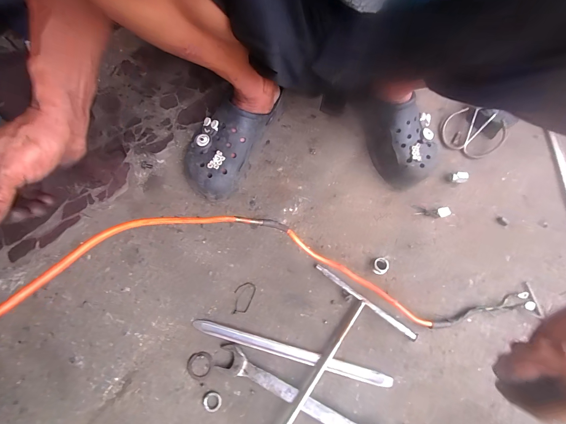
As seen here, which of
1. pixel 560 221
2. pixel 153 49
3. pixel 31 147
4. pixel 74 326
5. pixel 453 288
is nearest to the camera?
pixel 31 147

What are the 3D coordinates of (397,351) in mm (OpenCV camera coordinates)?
(164, 202, 418)

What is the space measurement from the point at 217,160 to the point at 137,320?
0.264 meters

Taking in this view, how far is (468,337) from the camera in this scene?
43.0cm

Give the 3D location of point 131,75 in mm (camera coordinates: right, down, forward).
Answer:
(-293, -262, 534)

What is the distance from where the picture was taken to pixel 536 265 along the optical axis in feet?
1.566

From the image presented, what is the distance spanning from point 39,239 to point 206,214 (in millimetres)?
249

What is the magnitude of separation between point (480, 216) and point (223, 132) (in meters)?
0.455

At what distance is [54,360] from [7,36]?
64.9cm

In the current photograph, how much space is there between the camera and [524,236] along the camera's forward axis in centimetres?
49.6

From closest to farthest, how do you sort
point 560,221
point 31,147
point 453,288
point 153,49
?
1. point 31,147
2. point 453,288
3. point 560,221
4. point 153,49

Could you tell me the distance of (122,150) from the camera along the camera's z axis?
48.1cm

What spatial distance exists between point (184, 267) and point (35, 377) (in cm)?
23.8

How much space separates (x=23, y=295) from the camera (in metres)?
0.198

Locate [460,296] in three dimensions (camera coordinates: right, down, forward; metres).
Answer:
(0.273, 0.131, 0.453)

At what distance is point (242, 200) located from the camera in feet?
1.539

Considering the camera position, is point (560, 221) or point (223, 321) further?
point (560, 221)

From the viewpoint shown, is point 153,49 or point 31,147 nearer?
point 31,147

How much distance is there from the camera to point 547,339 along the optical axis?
240 millimetres

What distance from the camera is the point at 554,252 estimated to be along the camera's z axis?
488mm

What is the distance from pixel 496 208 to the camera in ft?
1.683

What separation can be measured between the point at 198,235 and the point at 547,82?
0.417 meters
